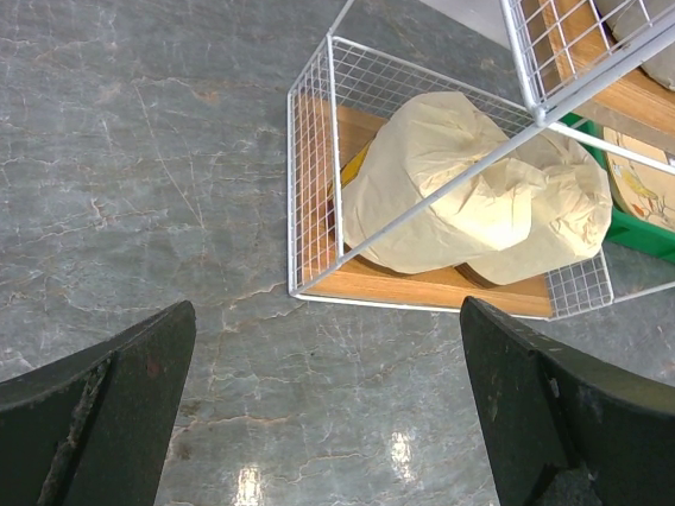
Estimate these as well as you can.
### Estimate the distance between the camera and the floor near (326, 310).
I'd estimate 378 mm.

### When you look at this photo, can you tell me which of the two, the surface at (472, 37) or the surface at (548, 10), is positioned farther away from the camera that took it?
The surface at (472, 37) is deeper.

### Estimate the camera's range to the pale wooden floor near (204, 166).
There isn't a pale wooden floor in this view.

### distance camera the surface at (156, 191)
Close to 343 mm.

